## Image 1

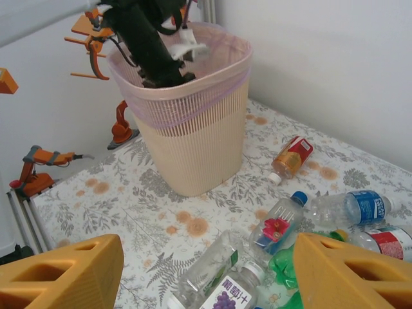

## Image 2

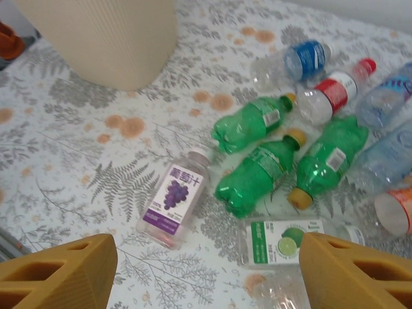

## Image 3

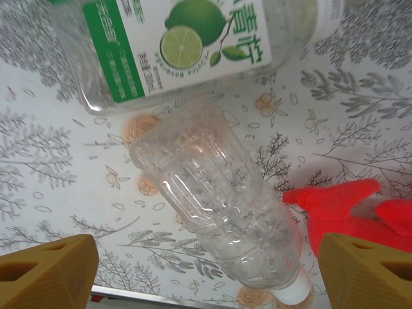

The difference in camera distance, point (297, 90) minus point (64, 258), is 12 centimeters.
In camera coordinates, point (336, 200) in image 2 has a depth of 38 centimeters.
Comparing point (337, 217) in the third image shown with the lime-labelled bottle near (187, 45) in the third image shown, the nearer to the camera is the lime-labelled bottle near (187, 45) in the third image shown.
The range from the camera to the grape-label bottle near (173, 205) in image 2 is 36 centimeters.
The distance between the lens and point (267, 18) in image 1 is 73 centimeters.
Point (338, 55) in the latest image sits 19 centimeters from the camera.
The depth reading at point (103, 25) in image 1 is 39 centimeters.
